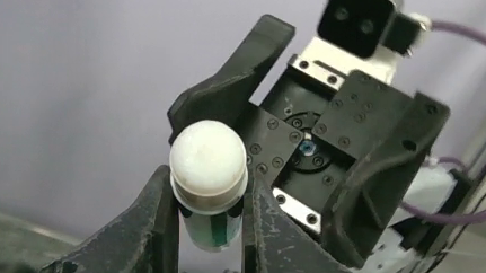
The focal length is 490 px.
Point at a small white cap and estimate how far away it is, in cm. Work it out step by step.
Position in the image: (206, 159)
Edge pixels: (170, 171), (246, 163)
Size in pixels = √((246 − 170)² + (171 − 163)²) = 76 px
True size ≈ 1.8 cm
Distance = focal length × true size ÷ size in pixels = 490 × 1.8 ÷ 76 = 11.6 cm
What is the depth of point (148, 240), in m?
0.09
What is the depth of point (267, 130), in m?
0.28
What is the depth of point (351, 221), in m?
0.25
